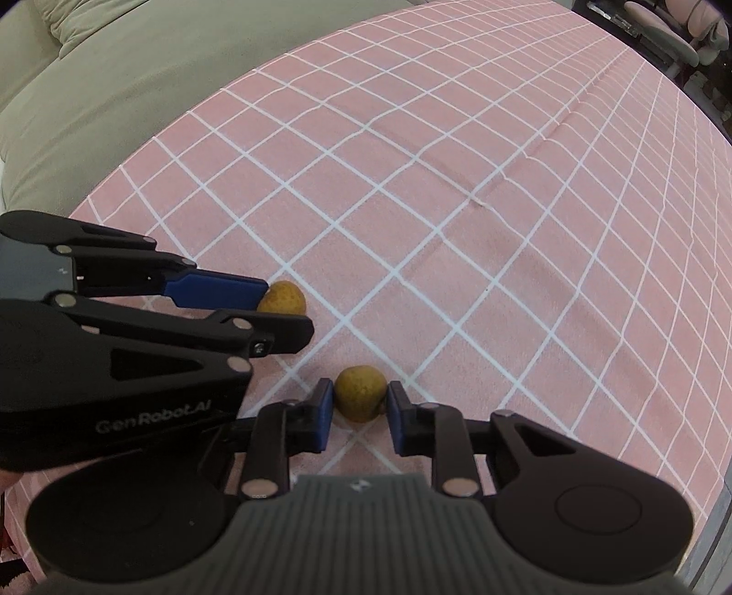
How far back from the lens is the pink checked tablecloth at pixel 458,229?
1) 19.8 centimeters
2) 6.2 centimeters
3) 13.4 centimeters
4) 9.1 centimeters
1) 19.8 centimeters
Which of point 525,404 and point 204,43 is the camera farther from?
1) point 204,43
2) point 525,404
1) point 204,43
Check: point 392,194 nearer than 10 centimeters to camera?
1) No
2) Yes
1) No
